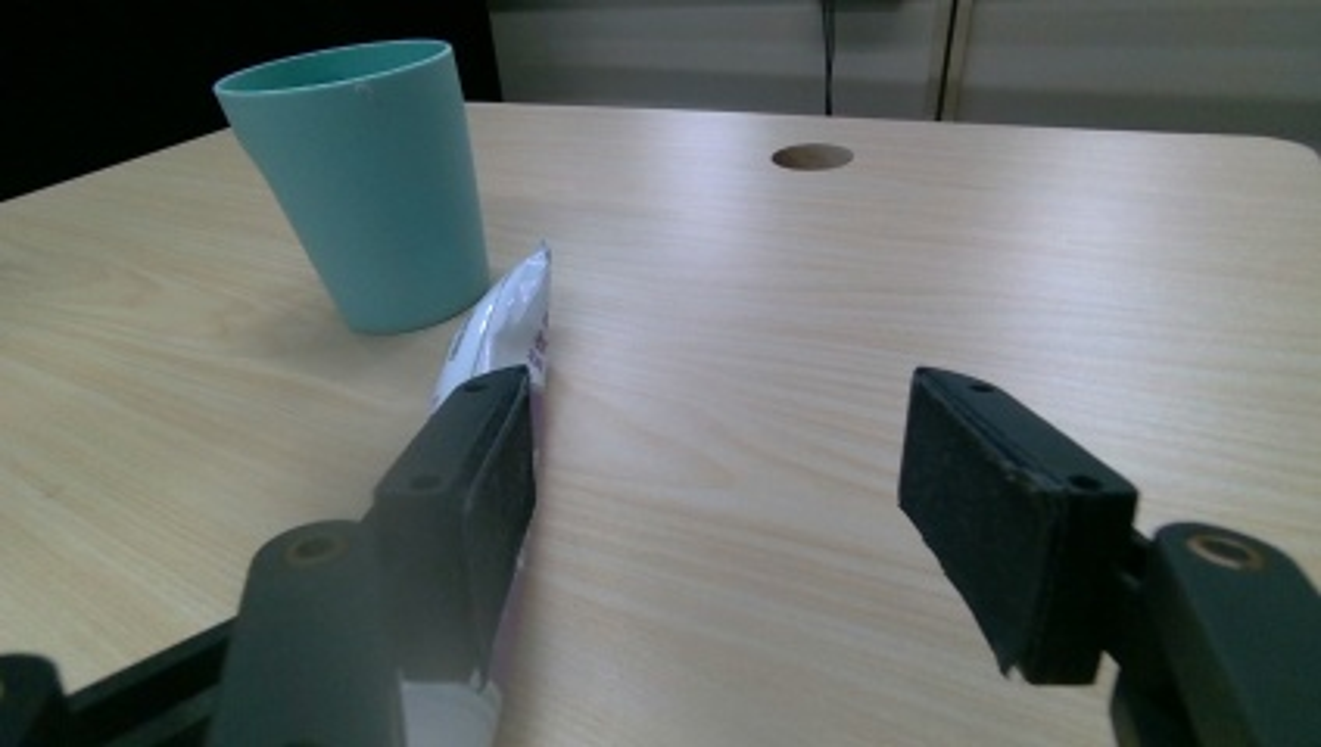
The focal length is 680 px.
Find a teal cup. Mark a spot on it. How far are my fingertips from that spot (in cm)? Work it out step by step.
Where the fingertips would meet: at (712, 425), depth ≈ 11.2 cm
Teal cup: at (347, 116), depth ≈ 22.5 cm
Ahead = object depth − fingertip depth = 22.5 − 11.2 = 11.3 cm
Right of the fingertips ≈ -11.3 cm
Down from the fingertips ≈ -9.5 cm
Distance = √(ahead² + right² + down²) = √(11.3² + (-11.3)² + (-9.5)²) = 18.6 cm
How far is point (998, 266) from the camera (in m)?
0.282
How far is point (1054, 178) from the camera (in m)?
0.347
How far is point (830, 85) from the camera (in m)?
1.348
